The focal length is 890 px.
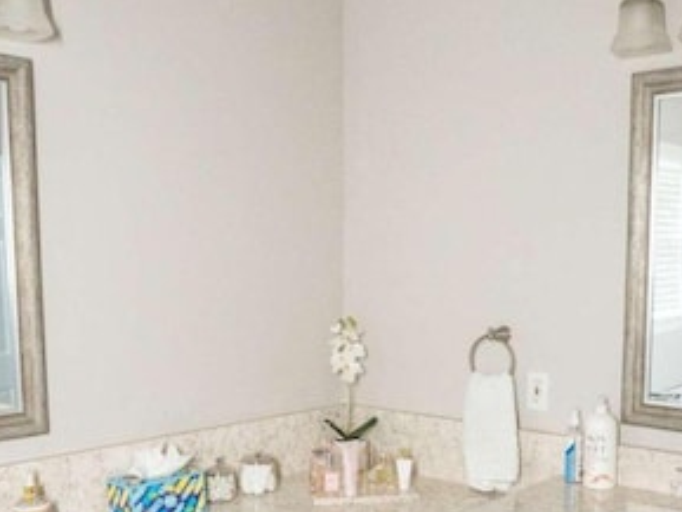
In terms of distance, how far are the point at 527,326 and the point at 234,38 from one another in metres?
1.23

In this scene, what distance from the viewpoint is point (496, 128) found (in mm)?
2710

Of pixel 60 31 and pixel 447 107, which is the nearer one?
pixel 60 31

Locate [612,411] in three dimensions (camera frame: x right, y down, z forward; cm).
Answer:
(76, 44, 244)

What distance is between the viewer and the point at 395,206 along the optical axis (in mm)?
2974

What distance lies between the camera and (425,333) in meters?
2.89

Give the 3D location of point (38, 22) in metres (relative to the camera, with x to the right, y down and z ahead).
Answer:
(-0.71, -0.54, 2.20)

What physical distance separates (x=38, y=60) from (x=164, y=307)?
0.73m

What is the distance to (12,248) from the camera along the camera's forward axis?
2.21 meters

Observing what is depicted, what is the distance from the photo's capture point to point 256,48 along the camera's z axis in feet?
9.33

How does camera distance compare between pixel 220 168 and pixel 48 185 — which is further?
pixel 220 168

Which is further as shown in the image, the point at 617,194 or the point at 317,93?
the point at 317,93

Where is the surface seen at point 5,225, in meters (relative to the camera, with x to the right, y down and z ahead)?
(-0.82, -0.07, 2.20)

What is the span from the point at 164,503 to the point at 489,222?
1263mm

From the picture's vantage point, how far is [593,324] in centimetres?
249

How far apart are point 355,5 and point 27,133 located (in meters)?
1.30

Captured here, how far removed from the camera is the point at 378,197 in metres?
3.02

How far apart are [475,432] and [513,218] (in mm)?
650

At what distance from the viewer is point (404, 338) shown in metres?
2.95

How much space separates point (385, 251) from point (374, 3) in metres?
0.81

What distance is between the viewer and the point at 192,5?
267 cm
